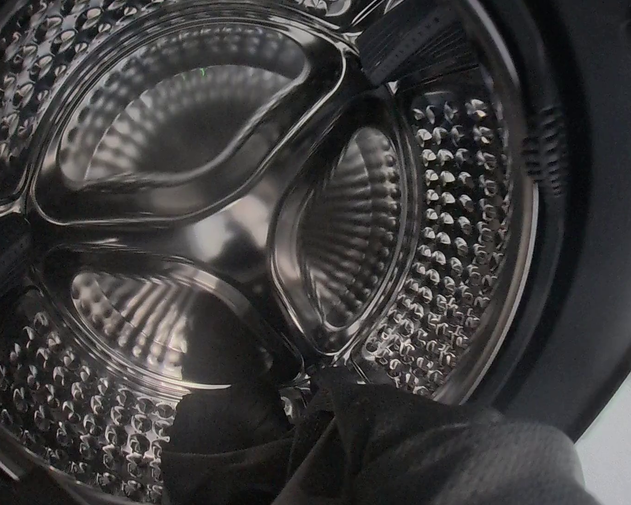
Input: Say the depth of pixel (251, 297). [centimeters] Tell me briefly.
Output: Pixel (251, 297) appears at a camera distance of 28.7 cm.
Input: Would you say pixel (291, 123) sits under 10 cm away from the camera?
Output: no
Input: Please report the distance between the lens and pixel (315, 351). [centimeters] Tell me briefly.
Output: Looking through the camera, pixel (315, 351) is about 34.6 cm away.
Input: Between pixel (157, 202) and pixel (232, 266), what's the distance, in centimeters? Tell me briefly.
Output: Measured in 3D, the distance from pixel (157, 202) to pixel (232, 266) is 10.3 cm.
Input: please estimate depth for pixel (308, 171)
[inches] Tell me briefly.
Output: The depth of pixel (308, 171) is 10.5 in.
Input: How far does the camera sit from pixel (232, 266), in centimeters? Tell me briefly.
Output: Relative to the camera, pixel (232, 266) sits at a depth of 26.6 cm.
